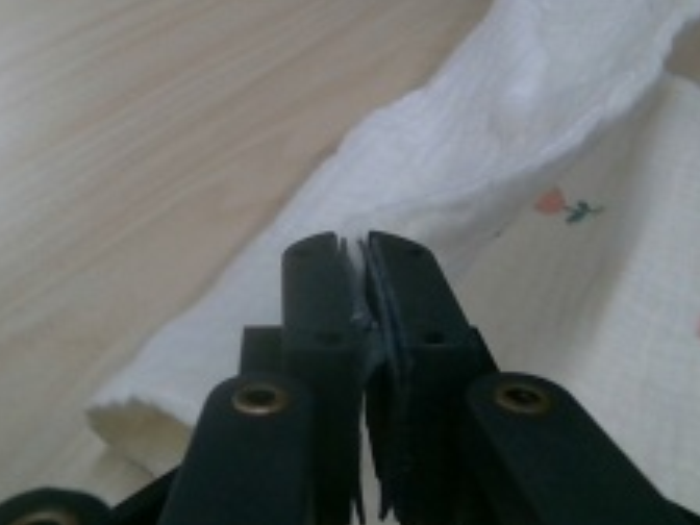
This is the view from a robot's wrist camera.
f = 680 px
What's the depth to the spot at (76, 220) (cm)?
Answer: 22.4 centimeters.
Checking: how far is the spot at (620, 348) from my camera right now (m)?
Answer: 0.225 meters.
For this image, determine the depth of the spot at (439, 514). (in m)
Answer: 0.081 meters.
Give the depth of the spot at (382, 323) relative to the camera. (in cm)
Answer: 9.0 centimeters.
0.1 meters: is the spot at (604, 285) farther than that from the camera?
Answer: Yes.
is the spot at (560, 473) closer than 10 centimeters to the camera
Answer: Yes.
